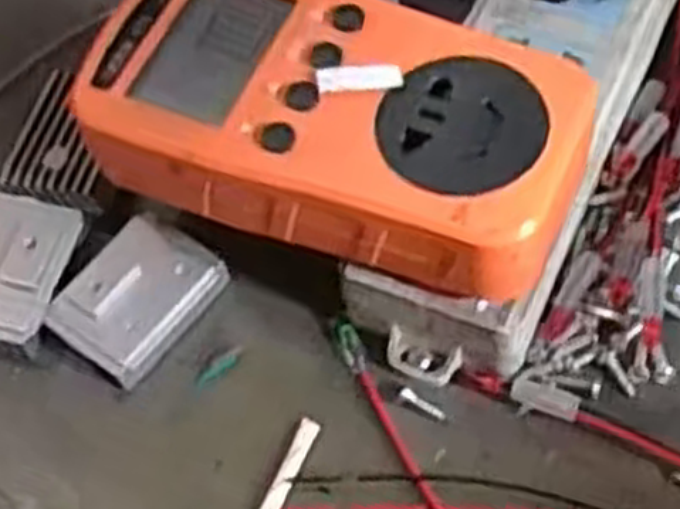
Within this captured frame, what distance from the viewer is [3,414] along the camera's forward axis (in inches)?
12.56

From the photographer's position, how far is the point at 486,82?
28.0 centimetres

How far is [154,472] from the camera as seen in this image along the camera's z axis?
309 millimetres

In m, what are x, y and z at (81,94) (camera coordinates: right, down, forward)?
(-0.066, -0.041, 0.291)

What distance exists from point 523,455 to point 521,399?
0.051ft

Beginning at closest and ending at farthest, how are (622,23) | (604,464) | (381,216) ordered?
(381,216) → (604,464) → (622,23)

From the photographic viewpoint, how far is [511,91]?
0.913 ft

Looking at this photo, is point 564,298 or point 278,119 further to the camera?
point 564,298

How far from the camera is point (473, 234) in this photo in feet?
0.852

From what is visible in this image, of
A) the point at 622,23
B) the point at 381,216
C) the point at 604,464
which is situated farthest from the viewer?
the point at 622,23

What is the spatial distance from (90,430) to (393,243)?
0.107 m

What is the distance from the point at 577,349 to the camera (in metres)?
0.308

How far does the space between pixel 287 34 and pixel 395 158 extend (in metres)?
0.050

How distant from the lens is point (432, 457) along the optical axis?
30.0 centimetres

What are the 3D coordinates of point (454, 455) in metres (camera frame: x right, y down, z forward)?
(0.031, 0.055, 0.300)

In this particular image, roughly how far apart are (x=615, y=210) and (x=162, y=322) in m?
0.136

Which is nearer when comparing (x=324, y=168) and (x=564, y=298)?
(x=324, y=168)

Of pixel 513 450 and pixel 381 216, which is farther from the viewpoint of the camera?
pixel 513 450

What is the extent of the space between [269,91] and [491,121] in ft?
0.187

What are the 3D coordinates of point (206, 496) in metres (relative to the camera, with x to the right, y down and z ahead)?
(-0.037, 0.067, 0.305)

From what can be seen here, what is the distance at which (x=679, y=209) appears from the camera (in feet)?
1.085

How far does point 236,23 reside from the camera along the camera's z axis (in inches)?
11.79

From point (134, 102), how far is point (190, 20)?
0.031 metres
